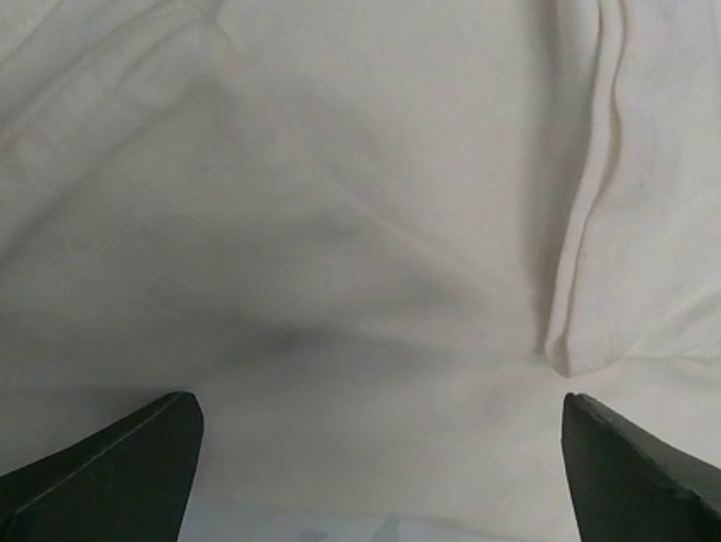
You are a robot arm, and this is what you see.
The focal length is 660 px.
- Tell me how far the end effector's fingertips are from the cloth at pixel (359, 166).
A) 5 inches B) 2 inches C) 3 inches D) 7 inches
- B)
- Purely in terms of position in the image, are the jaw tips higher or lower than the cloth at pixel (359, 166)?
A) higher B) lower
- B)
